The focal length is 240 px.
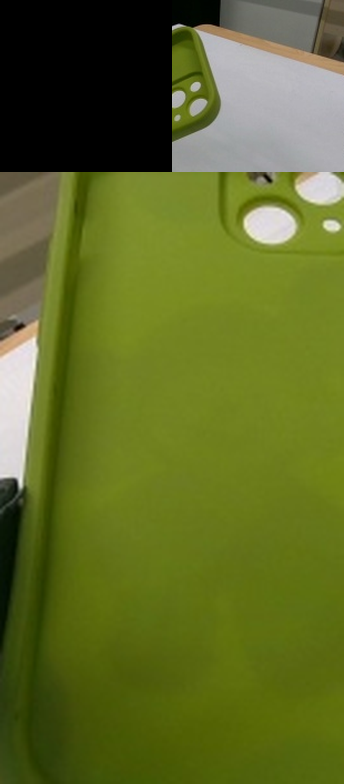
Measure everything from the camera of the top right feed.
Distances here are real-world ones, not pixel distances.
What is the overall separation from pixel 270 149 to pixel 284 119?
0.057 m

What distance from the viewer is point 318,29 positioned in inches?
58.60

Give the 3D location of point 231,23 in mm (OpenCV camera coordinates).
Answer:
(-200, -458, 1774)

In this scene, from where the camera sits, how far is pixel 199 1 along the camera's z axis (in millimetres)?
1492

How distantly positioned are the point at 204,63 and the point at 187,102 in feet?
0.085

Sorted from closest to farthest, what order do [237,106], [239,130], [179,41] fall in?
[179,41] < [239,130] < [237,106]

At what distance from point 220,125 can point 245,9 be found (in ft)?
4.868

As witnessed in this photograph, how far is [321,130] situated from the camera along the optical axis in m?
0.303

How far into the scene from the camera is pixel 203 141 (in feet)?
0.868

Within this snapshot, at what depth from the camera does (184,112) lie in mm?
137

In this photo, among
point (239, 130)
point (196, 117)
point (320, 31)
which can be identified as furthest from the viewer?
point (320, 31)

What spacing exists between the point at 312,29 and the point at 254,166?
136.0cm

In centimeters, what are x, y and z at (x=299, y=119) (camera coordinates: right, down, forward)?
(5.0, 4.2, 31.6)

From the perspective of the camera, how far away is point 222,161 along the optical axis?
9.60 inches

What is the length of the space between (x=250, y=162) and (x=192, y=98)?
0.130m

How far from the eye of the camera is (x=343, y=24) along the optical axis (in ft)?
4.677

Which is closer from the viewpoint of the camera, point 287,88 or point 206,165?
point 206,165

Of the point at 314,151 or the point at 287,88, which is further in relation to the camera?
the point at 287,88

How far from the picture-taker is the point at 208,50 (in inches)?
18.54

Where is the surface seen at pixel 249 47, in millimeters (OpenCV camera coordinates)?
(-20, -80, 499)

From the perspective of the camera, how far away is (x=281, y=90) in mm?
371

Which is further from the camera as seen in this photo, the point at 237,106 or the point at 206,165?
the point at 237,106

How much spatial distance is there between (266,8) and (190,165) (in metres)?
1.468
